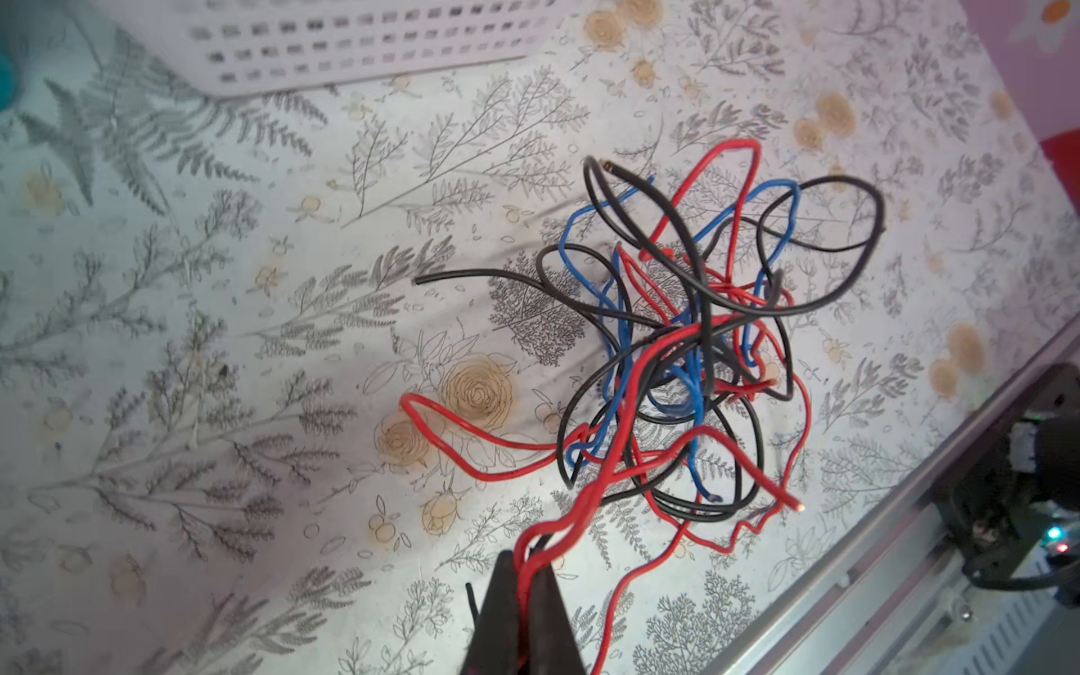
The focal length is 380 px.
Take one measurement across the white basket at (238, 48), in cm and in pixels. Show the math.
Actual size ≈ 18.1 cm
Opposite edges: (147, 48), (534, 48)
Apparent size = 534 − 147 = 387 px
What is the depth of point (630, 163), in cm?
24.8
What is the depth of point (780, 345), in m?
0.253
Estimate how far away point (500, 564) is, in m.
0.086
